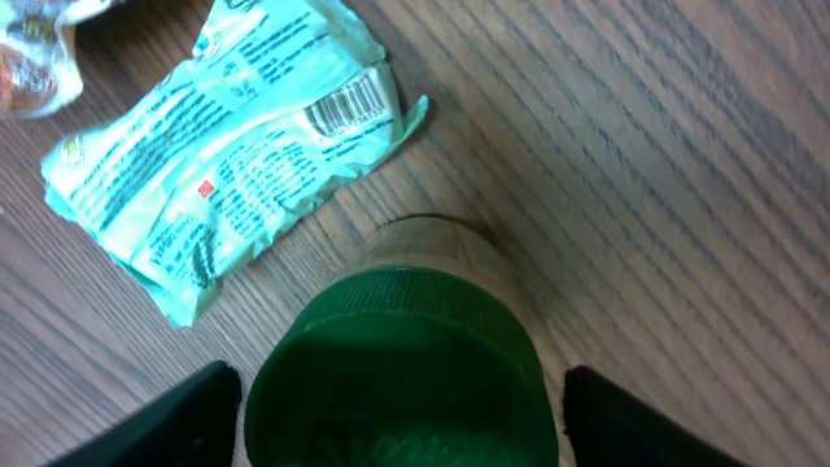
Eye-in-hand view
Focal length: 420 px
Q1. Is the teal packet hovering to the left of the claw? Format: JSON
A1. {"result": true}

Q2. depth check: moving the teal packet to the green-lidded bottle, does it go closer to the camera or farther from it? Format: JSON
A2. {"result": "closer"}

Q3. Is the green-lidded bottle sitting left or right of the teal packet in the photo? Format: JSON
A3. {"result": "right"}

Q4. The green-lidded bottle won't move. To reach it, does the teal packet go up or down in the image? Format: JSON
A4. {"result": "down"}

